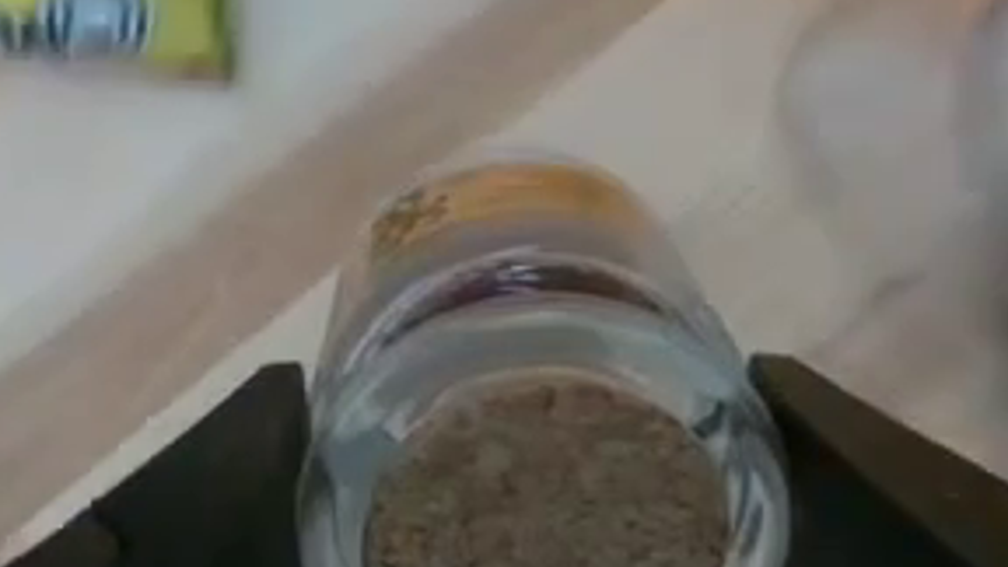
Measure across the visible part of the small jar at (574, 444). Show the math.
Physical span ≈ 3.5 cm
Endpoints: (313, 444), (775, 444)
Span in the image = 775 - 313 = 462 px
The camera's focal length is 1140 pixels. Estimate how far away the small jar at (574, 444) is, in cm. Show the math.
Distance from the camera = focal length × physical span / span in the image = 1140 × 3.5 / 462 = 8.6 cm
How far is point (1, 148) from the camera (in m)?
0.274
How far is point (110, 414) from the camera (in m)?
0.282
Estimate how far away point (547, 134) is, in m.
0.286
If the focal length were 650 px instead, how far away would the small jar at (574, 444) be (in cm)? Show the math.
Distance from the camera = focal length × physical span / span in the image = 650 × 3.5 / 462 = 4.9 cm
